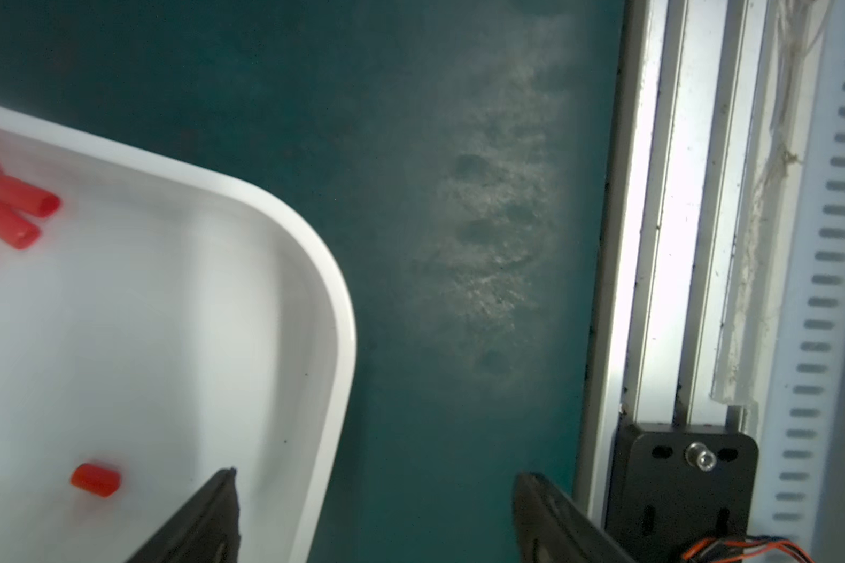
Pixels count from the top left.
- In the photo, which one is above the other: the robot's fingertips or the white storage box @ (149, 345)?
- The white storage box @ (149, 345)
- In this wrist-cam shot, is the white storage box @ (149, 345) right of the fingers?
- No
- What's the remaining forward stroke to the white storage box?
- 8.0 centimeters
